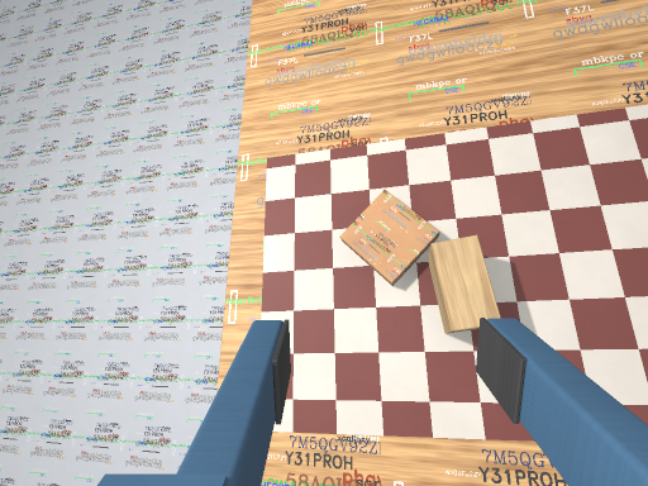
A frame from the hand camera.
What direction, left or right, puts the gripper in line with the block near (462, 284)?
A: left
B: right
Answer: B
The box near (389, 237) sideways from the fingers: how far?
A: right by 4.7 cm
B: left by 4.7 cm
Answer: A
What does the arm have to do, in the gripper's frame, to bring its fingertips to the point at (252, 189)?
A: left by 13.3 cm, down by 4.2 cm, forward by 37.1 cm
B: left by 13.3 cm, up by 4.2 cm, forward by 37.1 cm
C: right by 13.3 cm, down by 4.2 cm, forward by 37.1 cm
D: right by 13.3 cm, up by 4.2 cm, forward by 37.1 cm
Answer: B
How far is the box near (389, 237) in front of your fingers, counting only the direction they point?
A: 14.6 cm
B: 27.0 cm
C: 4.3 cm
D: 8.0 cm
Answer: B
how far do the fingers have to go forward to get to the block near (462, 284)
A: 18.9 cm
B: 11.6 cm
Answer: A
